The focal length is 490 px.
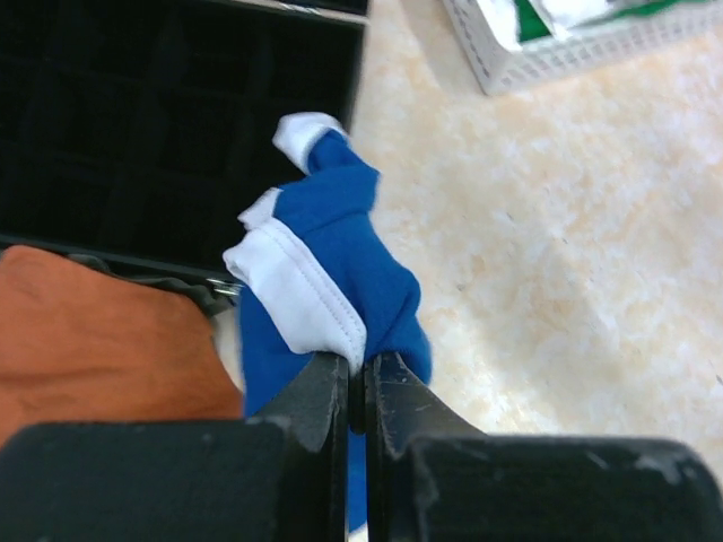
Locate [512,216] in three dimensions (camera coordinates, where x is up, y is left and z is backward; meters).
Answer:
(0.052, -0.142, -0.461)

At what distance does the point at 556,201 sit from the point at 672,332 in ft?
0.521

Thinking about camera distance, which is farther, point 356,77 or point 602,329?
point 602,329

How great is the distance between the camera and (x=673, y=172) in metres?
0.481

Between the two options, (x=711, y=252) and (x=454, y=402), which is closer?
(x=454, y=402)

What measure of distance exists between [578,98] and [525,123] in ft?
0.214

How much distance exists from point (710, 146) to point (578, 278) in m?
0.206

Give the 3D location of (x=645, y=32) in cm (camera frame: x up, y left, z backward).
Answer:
(22.7, -26.9, -45.9)

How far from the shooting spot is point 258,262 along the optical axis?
0.417ft

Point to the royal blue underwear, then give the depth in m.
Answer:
(341, 254), 0.134 m

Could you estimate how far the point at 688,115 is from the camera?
19.58 inches

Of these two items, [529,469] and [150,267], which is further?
[150,267]

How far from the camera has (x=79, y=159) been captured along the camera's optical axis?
391mm

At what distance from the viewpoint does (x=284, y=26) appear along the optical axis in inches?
16.29

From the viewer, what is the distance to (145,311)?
0.354 meters

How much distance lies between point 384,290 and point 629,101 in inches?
19.30

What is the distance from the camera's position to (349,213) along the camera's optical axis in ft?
0.476

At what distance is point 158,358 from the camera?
0.359 m
